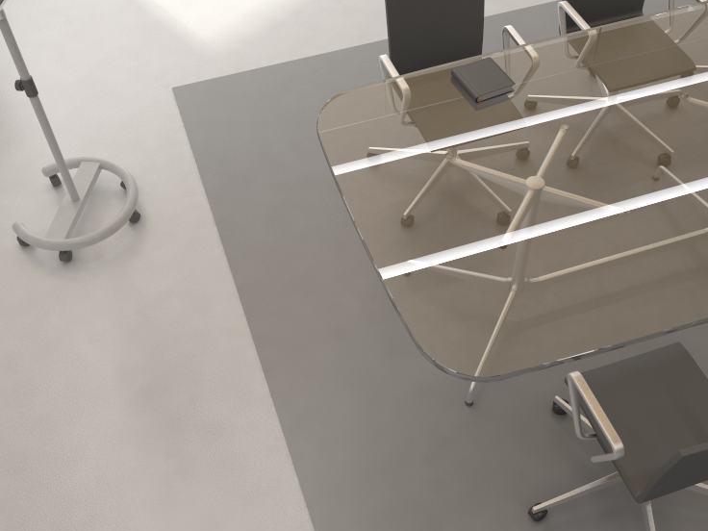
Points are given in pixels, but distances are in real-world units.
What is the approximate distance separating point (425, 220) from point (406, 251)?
0.47 feet

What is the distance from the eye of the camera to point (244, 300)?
11.3 feet

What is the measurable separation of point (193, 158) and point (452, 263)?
183 cm

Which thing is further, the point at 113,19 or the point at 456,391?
the point at 113,19

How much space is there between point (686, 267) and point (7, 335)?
8.25 ft

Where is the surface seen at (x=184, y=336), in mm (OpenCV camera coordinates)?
(-663, 277, 3334)

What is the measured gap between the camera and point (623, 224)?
265 cm

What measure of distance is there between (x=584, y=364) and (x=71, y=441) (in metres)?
1.90

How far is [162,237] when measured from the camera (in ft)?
12.1

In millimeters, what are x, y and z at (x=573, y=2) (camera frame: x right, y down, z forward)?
(951, -1135, 3729)

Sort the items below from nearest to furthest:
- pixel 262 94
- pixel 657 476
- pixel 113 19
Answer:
pixel 657 476 → pixel 262 94 → pixel 113 19

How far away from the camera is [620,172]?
9.19 feet

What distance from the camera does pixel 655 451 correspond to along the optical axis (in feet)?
8.08

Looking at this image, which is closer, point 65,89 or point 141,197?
point 141,197

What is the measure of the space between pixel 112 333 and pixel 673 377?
2.08 metres

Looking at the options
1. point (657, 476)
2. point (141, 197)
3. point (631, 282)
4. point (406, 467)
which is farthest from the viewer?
point (141, 197)

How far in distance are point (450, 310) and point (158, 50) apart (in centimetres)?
278

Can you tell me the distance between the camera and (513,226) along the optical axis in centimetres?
266

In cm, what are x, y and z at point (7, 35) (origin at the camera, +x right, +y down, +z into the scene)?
(-122, -81, 306)

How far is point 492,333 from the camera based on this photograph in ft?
7.87

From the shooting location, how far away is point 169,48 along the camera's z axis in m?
4.57

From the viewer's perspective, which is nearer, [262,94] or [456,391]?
[456,391]

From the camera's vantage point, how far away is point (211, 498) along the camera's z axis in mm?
2880
